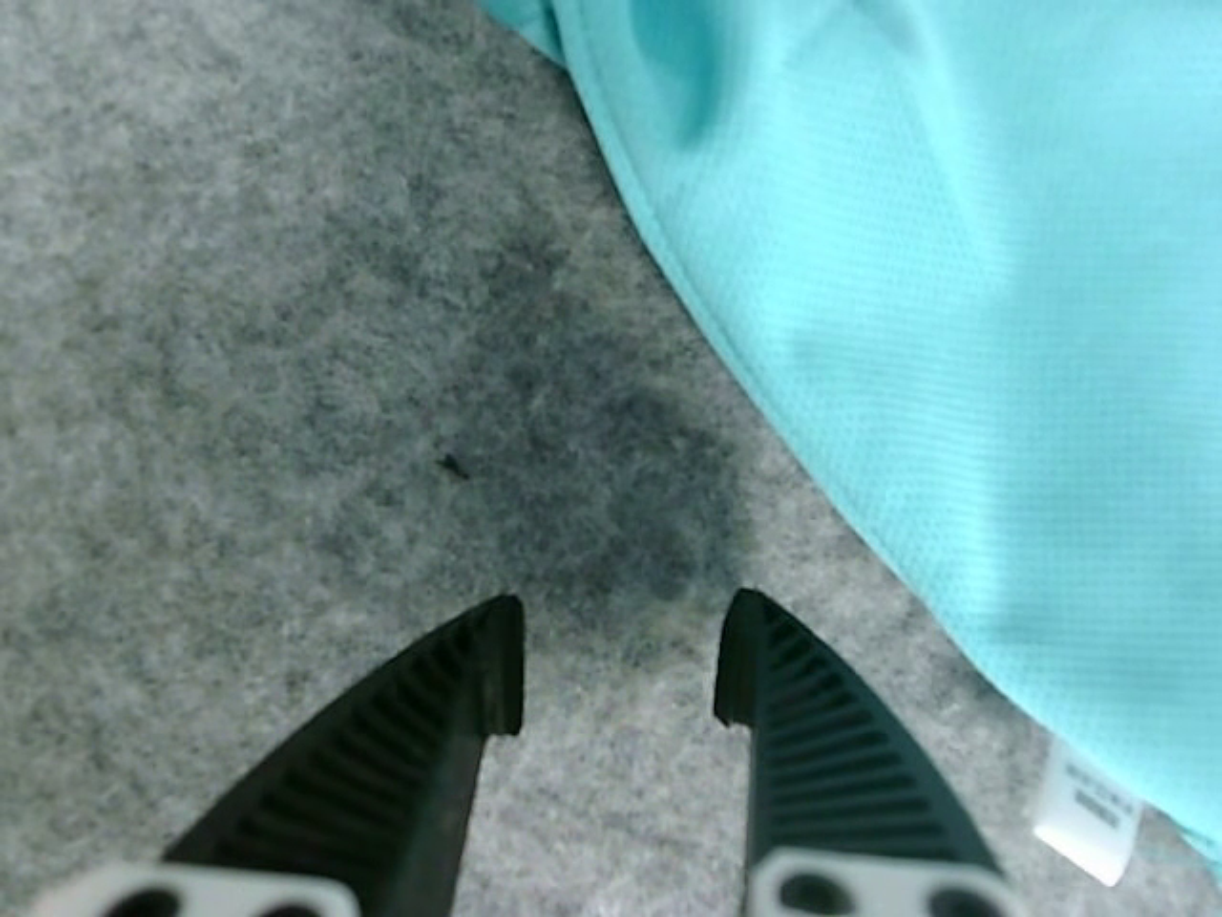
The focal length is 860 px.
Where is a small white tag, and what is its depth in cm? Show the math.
Pixel: (1091, 812)
Opposite edges: (1041, 783), (1133, 849)
Size in the image = sqrt((1133 - 1041)^2 + (849 - 783)^2) = 113 px
Physical size ≈ 1.9 cm
Distance = focal length * physical size / size in the image = 860 * 1.9 / 113 = 14.5 cm
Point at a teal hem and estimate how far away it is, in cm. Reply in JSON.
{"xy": [755, 390], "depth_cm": 13.6}
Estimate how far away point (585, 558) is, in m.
0.135
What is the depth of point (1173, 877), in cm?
14.0
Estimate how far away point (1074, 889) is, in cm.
13.9
